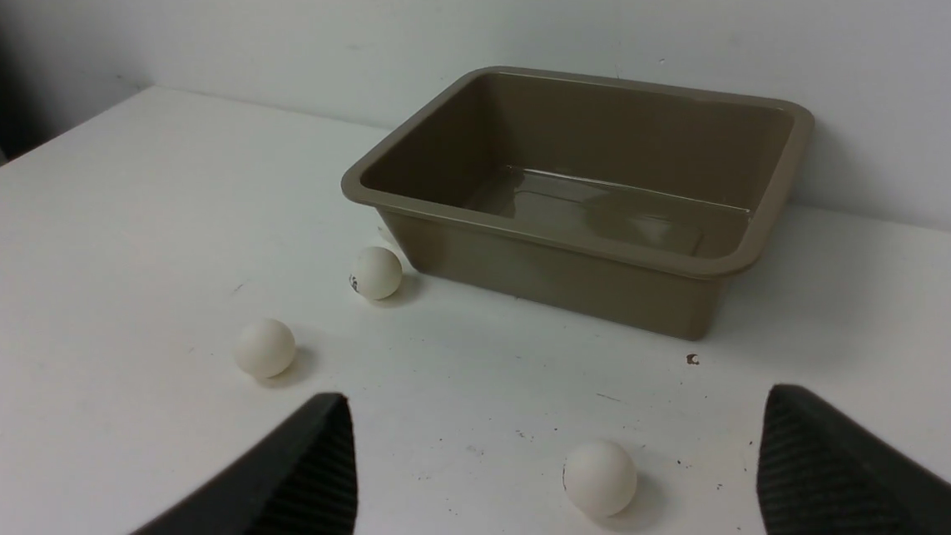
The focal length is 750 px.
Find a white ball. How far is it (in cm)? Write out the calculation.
Pixel: (598, 469)
Edges: (572, 450), (626, 504)
Apparent size = √((626 − 572)² + (504 − 450)²) = 76 px
True size ≈ 4.0 cm
Distance = focal length × true size / apparent size = 750 × 4.0 / 76 = 39.5 cm
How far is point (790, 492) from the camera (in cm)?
10.6
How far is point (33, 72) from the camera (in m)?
1.067
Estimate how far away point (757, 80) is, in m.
0.603
